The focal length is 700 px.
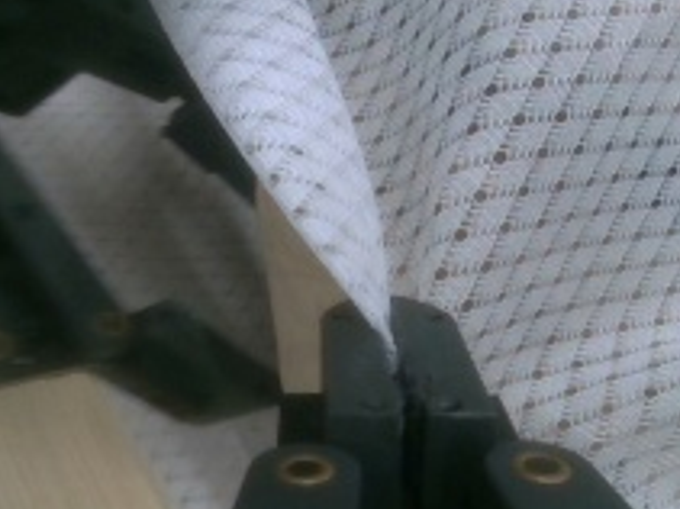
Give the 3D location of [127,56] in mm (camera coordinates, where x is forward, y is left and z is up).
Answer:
(172, 52, 48)

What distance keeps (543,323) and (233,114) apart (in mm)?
114

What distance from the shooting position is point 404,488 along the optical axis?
82mm

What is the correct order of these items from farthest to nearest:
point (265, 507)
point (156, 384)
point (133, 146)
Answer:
1. point (133, 146)
2. point (156, 384)
3. point (265, 507)

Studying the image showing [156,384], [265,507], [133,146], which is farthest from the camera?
[133,146]

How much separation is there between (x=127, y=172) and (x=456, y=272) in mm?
104

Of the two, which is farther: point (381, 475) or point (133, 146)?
point (133, 146)

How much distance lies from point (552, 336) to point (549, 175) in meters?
0.041

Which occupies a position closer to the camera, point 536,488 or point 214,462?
point 536,488

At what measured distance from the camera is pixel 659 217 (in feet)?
0.589

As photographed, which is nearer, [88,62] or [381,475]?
[381,475]

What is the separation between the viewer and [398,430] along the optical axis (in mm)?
78

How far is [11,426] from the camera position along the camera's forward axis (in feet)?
0.582

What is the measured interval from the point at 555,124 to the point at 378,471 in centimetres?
11.8

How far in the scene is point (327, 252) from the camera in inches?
3.90

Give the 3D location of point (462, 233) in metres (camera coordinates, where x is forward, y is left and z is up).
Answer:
(0.176, -0.030, 0.005)

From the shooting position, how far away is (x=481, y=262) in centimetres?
17.7

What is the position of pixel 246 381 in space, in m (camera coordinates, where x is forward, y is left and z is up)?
(0.162, 0.022, -0.030)

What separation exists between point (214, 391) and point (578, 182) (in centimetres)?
10.1

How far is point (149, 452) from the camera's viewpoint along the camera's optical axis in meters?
0.179

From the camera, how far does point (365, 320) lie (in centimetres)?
10.1

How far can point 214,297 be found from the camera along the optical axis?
7.77 inches

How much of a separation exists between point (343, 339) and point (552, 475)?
0.034 m
